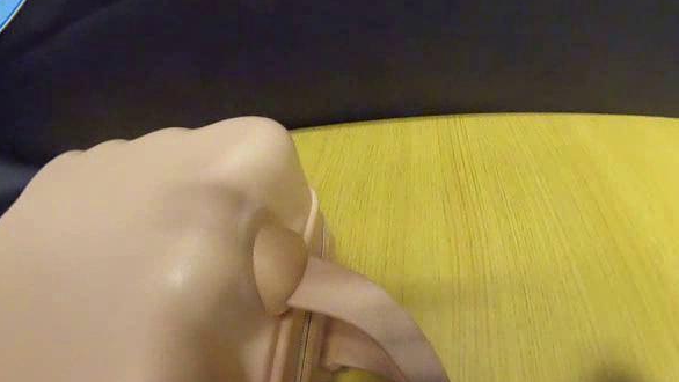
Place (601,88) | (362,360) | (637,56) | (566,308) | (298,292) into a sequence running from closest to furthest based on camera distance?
1. (298,292)
2. (362,360)
3. (566,308)
4. (637,56)
5. (601,88)

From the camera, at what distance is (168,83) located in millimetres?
392

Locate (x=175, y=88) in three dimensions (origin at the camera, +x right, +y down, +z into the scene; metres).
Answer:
(-0.202, -0.140, 0.400)

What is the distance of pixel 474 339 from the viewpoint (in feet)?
0.687

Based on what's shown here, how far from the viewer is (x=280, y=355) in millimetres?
127

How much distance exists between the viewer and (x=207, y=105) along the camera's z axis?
425 mm

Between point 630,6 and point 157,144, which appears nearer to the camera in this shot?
point 157,144

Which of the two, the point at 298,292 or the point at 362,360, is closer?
the point at 298,292

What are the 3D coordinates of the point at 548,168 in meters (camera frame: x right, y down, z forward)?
(0.204, -0.030, 0.325)

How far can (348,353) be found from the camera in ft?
0.553

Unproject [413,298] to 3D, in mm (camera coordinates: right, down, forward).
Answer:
(50, 86, 249)

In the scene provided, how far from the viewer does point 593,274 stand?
220 mm

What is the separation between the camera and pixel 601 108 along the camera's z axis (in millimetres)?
355

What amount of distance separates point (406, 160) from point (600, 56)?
25.1 cm

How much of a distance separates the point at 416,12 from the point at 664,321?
36.0 centimetres

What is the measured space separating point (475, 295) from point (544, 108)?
27.9 cm

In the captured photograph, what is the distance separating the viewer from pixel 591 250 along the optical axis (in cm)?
23.7

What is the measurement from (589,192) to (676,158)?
0.152 meters

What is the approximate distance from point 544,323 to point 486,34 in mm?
297

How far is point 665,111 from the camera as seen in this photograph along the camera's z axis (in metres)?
0.329

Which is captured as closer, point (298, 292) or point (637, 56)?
point (298, 292)

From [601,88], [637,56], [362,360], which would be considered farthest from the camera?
[601,88]

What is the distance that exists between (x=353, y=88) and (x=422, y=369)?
13.62 inches
